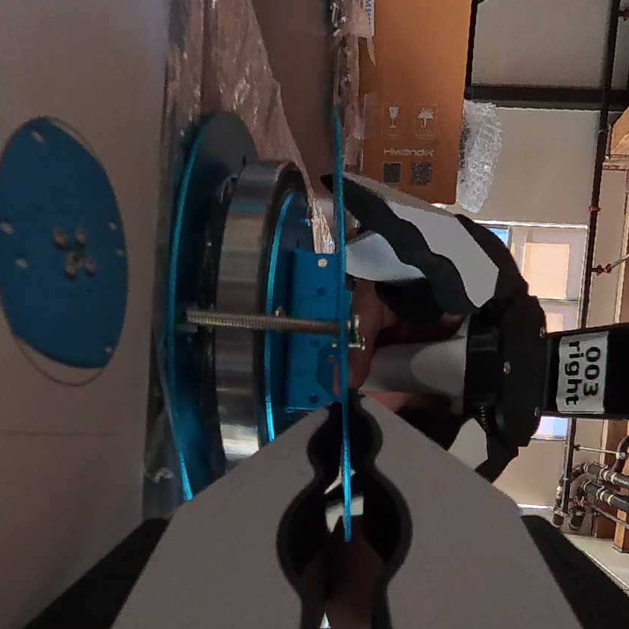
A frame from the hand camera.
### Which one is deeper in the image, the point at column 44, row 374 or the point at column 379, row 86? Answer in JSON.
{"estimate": "point at column 379, row 86"}

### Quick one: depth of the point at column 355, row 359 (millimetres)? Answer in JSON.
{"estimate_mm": 310}

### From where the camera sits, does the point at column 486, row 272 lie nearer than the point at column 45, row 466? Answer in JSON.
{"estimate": false}

